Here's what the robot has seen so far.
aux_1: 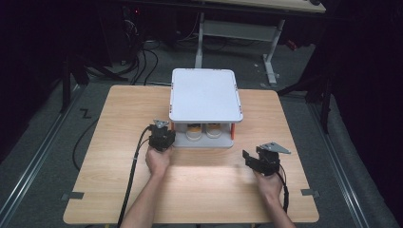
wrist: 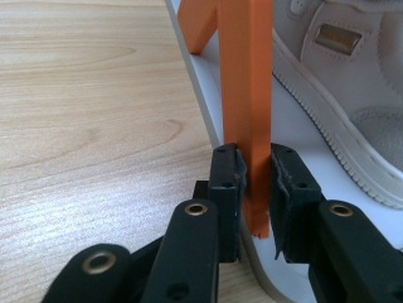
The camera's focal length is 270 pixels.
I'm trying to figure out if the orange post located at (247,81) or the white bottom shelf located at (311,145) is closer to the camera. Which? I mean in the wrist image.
the orange post
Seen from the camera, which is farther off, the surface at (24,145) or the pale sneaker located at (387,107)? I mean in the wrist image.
the surface at (24,145)
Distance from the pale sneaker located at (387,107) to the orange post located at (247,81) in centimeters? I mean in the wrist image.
6.8 cm
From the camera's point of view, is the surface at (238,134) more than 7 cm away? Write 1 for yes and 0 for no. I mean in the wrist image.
1
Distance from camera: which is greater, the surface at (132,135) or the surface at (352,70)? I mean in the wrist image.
the surface at (132,135)
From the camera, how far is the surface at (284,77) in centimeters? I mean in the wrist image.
14.9 cm
